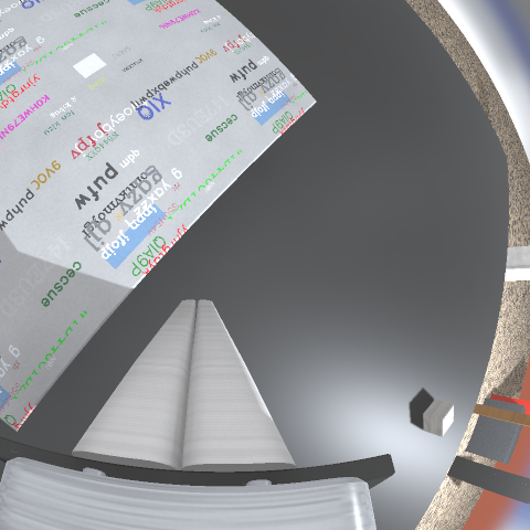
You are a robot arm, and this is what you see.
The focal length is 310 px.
lateral correction for the block at (438, 417) - right
lateral correction for the box at (53, 168) - left
lateral correction for point (66, 124) - left
lateral correction for point (335, 255) - right
lateral correction for point (82, 4) - left
